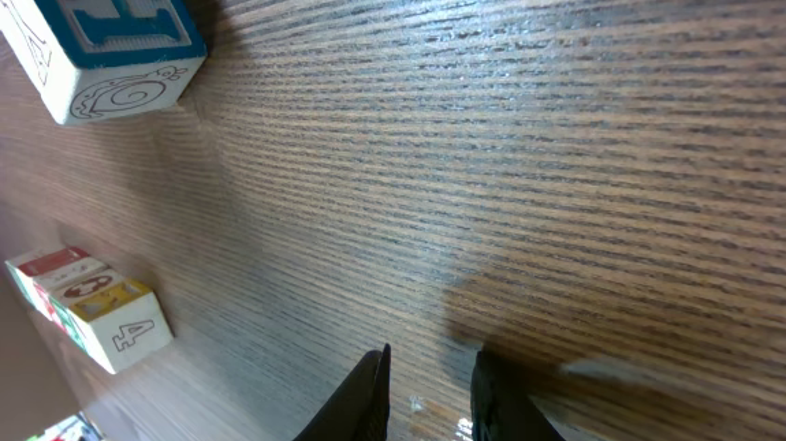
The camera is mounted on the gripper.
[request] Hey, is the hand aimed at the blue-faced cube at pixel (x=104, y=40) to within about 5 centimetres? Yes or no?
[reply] no
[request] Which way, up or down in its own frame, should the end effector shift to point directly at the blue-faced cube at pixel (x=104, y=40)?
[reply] up
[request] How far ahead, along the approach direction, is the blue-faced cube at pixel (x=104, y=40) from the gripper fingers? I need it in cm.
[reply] 2.9 centimetres
